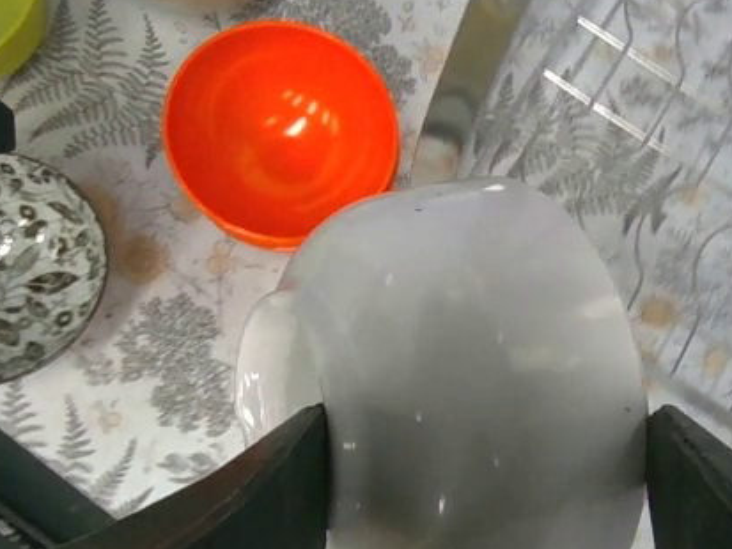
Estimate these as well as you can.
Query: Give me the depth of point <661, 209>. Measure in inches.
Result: 18.2 inches
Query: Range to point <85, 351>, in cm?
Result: 45.0 centimetres
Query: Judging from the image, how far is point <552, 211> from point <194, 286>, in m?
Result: 0.332 metres
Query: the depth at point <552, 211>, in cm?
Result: 15.4 centimetres
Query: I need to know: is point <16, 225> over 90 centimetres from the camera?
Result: nope
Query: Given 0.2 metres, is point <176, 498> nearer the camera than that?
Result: yep
